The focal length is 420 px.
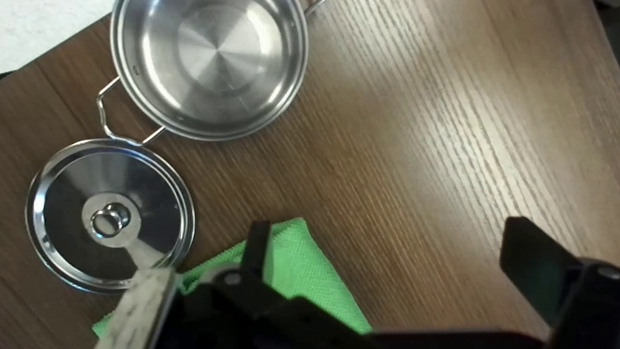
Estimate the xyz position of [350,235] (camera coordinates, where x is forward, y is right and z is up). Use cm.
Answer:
(27.6, 2.6, -4.0)

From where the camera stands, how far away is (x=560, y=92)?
27.2cm

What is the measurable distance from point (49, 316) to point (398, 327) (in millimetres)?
230

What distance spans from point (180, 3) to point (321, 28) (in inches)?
3.17

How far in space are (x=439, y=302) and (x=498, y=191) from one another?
85 mm

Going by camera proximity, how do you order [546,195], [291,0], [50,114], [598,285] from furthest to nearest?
[546,195] → [50,114] → [291,0] → [598,285]

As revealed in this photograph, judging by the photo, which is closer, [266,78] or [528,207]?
[266,78]

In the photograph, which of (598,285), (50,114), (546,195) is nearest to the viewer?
(598,285)

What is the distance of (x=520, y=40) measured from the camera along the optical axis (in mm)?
265

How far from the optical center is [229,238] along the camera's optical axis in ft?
0.89

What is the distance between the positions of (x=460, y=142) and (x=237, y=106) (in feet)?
0.47

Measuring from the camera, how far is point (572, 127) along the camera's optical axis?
0.906 feet

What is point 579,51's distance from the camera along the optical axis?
0.882 ft

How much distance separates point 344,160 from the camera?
26.8 cm

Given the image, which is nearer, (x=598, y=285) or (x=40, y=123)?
(x=598, y=285)

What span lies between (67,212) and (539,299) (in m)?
0.26

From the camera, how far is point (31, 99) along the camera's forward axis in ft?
0.83

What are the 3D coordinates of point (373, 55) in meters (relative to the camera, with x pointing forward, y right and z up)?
(0.261, 0.039, 0.073)

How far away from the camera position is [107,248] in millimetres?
266

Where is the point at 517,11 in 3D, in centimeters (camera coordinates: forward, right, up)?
(26.2, 12.8, 10.0)

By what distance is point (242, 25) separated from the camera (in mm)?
245

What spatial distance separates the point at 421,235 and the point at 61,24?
1.06 metres
